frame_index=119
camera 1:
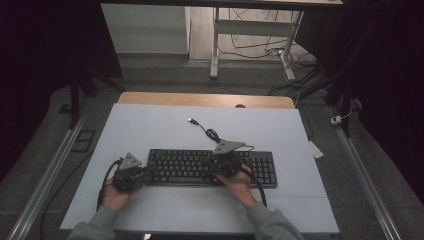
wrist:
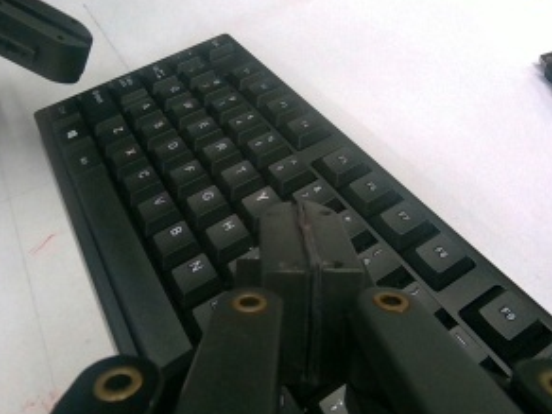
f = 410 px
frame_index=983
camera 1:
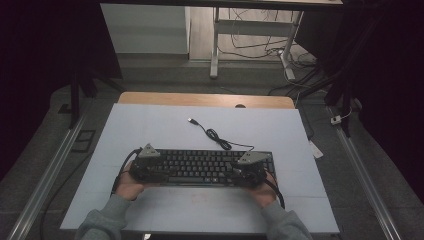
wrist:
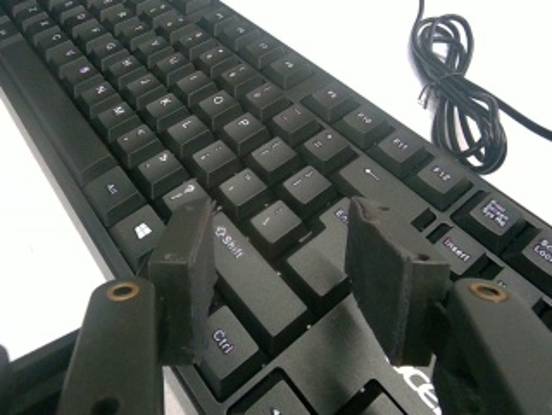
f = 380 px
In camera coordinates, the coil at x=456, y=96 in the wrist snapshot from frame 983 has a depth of 184 mm.
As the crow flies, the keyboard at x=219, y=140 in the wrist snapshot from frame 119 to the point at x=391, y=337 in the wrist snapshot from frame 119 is 148 mm.
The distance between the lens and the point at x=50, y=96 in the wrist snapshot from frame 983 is 169 mm.
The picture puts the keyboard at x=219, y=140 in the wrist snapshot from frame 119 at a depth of 194 mm.
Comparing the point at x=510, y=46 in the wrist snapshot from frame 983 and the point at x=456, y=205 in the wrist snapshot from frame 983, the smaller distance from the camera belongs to the point at x=456, y=205 in the wrist snapshot from frame 983.
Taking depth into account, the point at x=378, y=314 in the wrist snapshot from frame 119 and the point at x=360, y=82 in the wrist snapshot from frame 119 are 208 mm apart.
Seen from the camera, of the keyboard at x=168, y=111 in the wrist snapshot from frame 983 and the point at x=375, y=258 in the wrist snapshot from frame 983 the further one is the keyboard at x=168, y=111 in the wrist snapshot from frame 983.
